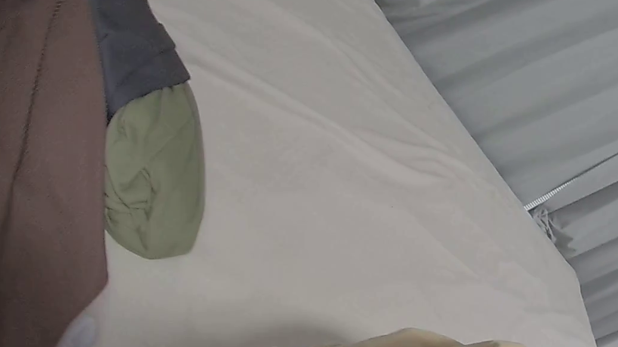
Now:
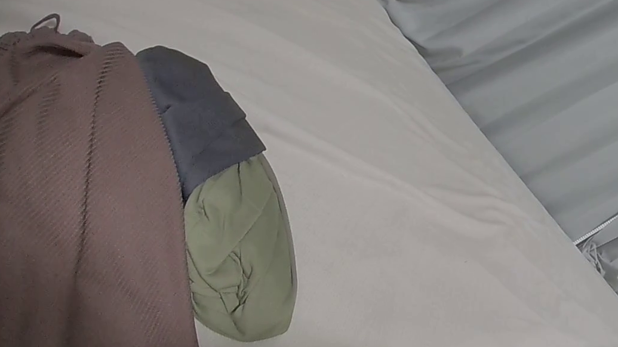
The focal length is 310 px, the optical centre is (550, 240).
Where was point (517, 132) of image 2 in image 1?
[471, 89]
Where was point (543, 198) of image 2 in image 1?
[494, 159]
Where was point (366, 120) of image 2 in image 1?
[303, 60]
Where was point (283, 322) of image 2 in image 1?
[186, 242]
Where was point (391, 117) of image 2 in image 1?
[331, 60]
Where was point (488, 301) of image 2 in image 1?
[414, 249]
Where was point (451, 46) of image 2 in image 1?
out of view
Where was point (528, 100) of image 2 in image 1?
[484, 57]
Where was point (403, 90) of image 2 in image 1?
[350, 36]
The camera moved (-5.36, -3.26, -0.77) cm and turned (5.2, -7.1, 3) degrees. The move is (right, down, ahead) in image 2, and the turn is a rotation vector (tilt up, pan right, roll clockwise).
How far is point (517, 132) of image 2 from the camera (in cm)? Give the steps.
Same point in image 1: (471, 89)
Lens distortion: too large to triangulate
Estimated depth ≈ 112.2 cm
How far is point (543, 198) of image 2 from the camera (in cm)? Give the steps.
Same point in image 1: (494, 159)
Lens distortion: small
With the camera's turn undone = (494, 159) rotated by (-5.2, 7.1, -3) degrees = (530, 191)
Disparity in x = 530 − 543 = -13 px
Pixels from centre = 530 − 550 = -20 px
Depth = (focal length × move right − pixels from centre × move ahead) ÷ disparity = (310 × (-5.36) − (-20) × (-0.77)) ÷ (-13) = (-1661.6 − 15.4) ÷ (-13) = -1677 ÷ (-13) = 129.0 cm
